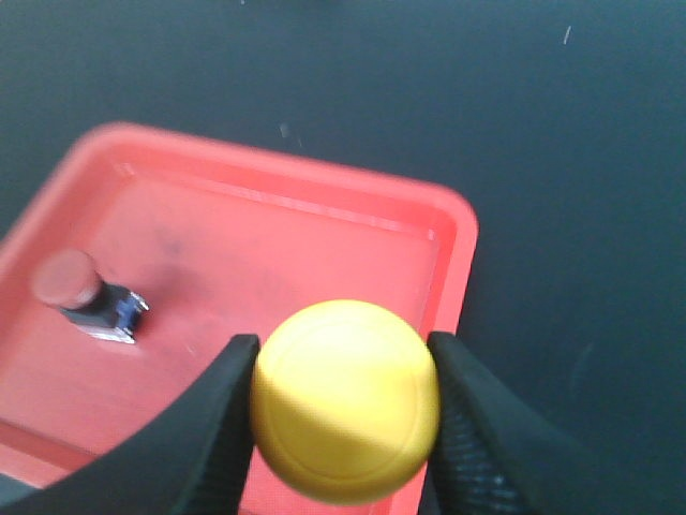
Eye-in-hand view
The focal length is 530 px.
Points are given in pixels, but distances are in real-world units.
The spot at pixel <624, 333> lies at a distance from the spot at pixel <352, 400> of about 0.33 m.
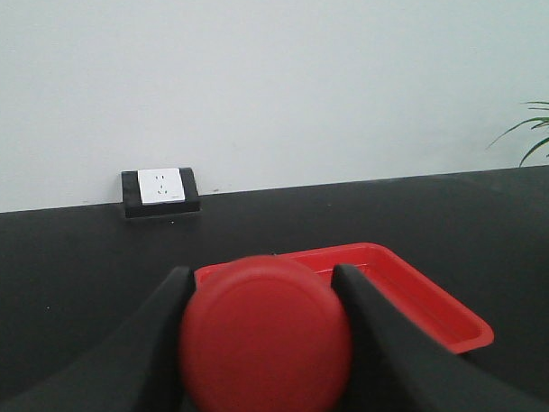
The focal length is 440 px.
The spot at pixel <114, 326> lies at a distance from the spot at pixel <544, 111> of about 1.32 m.
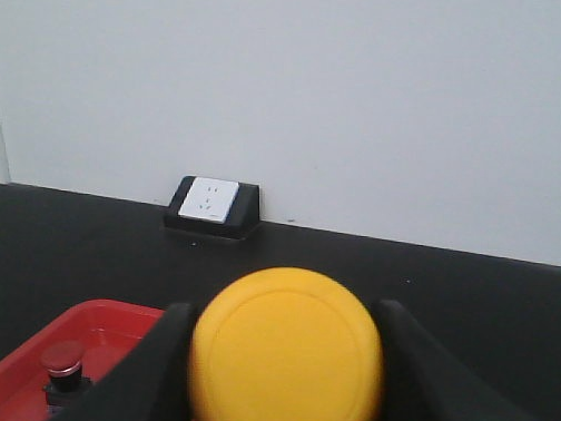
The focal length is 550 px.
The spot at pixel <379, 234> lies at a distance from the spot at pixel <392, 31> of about 0.33 m.
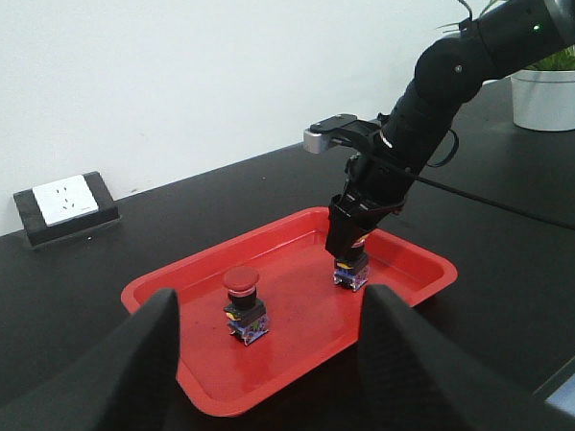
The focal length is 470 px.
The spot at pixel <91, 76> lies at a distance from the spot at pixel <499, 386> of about 0.87 m.
